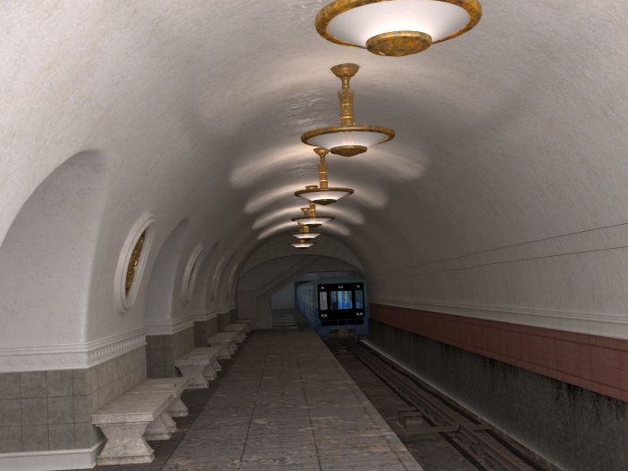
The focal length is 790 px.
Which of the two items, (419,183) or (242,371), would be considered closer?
(419,183)

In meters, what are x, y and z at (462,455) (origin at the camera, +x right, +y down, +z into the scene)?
(2.38, 3.53, 12.51)

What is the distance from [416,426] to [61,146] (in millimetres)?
10794

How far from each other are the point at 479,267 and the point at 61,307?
8.36m

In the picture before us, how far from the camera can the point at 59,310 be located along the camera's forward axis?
306 inches

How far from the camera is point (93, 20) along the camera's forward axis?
4729mm

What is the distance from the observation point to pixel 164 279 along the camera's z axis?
13731mm

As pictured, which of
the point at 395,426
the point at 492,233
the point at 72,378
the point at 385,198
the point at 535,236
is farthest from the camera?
the point at 385,198

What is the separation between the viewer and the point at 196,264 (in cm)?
1590

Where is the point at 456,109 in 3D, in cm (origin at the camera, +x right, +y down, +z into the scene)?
(167, -148, 937)

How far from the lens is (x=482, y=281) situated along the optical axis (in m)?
14.1

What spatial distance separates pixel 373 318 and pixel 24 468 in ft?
81.4

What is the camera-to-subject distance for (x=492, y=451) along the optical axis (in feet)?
38.0

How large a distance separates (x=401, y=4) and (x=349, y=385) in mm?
9515

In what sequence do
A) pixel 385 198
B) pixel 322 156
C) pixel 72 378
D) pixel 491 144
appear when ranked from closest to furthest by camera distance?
1. pixel 72 378
2. pixel 491 144
3. pixel 322 156
4. pixel 385 198

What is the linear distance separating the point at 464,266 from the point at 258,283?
18.8 metres

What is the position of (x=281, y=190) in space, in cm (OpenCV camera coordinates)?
(-72, -101, 1793)

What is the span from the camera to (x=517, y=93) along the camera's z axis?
26.0 ft

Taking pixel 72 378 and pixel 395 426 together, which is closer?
pixel 72 378

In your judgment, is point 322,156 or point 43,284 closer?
point 43,284

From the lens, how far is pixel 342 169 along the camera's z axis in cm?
1556

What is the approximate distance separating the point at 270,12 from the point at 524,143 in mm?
3806

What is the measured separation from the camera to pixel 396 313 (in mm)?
25503
